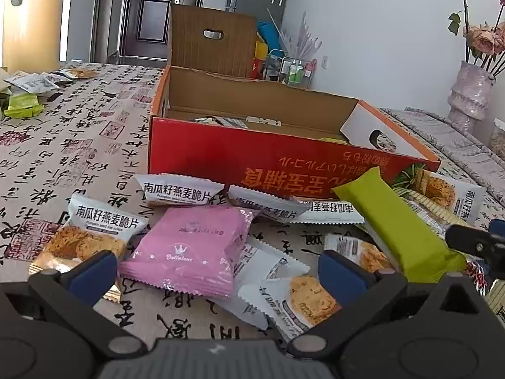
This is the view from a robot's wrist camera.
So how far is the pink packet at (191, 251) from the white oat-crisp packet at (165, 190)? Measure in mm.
Approximately 61 millimetres.
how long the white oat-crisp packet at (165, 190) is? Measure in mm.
Looks like 59 millimetres.
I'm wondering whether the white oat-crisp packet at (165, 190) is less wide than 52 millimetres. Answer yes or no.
Yes.
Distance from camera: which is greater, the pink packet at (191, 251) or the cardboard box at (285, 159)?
My answer is the cardboard box.
